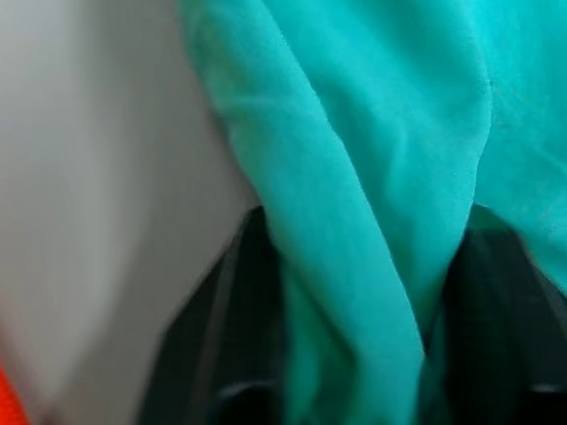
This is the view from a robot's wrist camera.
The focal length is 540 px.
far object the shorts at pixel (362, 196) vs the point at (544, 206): The point at (544, 206).
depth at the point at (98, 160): 8.6 cm.
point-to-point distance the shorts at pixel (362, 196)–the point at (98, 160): 4.2 cm.
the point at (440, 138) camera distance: 8.1 cm.
